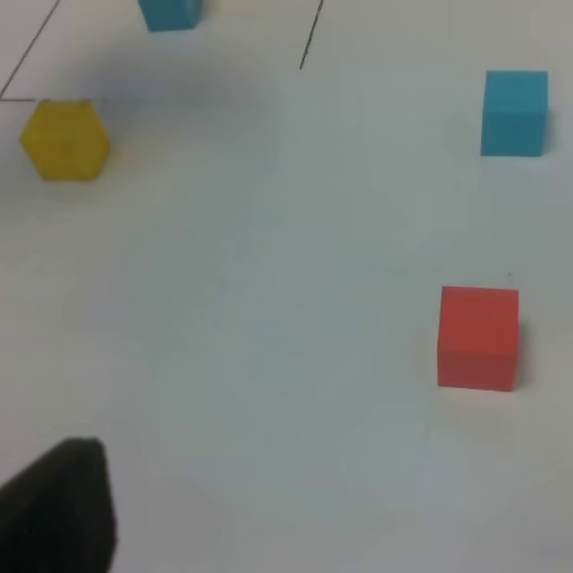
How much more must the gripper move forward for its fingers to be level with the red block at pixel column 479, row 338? It's 0.230 m.
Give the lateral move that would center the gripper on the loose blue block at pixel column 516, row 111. Should be 0.121 m right.
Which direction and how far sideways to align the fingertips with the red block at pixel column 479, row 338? Roughly 0.075 m right for the red block at pixel column 479, row 338.
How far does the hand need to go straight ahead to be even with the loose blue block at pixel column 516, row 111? The loose blue block at pixel column 516, row 111: 0.372 m.
